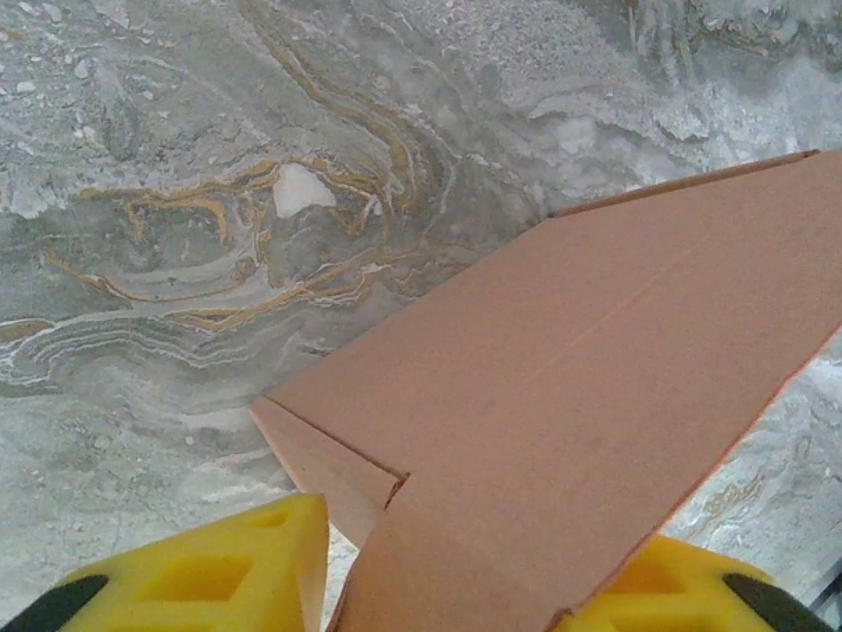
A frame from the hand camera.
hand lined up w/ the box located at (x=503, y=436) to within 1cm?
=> No
